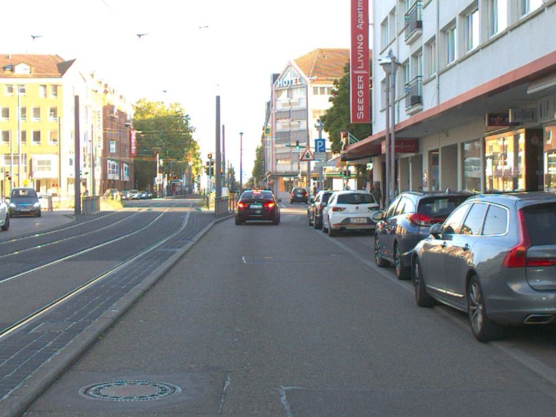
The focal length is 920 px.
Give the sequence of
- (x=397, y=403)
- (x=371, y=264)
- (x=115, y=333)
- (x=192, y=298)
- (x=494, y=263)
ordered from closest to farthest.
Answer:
(x=397, y=403)
(x=494, y=263)
(x=115, y=333)
(x=192, y=298)
(x=371, y=264)

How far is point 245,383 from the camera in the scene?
7437mm

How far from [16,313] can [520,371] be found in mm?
6019

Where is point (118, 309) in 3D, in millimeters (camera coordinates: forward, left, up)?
(11292, 1953, -1182)

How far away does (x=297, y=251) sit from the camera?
23431mm

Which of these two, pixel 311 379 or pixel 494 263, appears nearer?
pixel 311 379

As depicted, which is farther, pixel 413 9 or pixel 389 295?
pixel 413 9

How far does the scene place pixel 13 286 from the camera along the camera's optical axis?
46.4 feet

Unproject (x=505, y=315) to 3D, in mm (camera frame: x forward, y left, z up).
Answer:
(8962, -2208, -987)

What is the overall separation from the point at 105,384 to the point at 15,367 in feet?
2.71

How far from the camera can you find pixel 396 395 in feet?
23.0

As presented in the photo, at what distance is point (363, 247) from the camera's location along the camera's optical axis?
24.8 metres

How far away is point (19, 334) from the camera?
9.41 metres

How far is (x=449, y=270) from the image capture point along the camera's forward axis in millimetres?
10972

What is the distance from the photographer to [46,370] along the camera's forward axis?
24.5 ft

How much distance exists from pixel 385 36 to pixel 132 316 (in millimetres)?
38246

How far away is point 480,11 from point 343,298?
51.9 feet

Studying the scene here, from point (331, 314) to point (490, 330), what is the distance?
8.85 ft

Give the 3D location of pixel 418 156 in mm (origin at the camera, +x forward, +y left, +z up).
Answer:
(38598, -5897, 2073)

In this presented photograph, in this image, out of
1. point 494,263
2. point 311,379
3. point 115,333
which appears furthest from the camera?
point 115,333

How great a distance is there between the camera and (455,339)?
964 cm

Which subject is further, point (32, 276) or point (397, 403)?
point (32, 276)

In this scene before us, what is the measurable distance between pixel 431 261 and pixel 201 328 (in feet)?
10.9
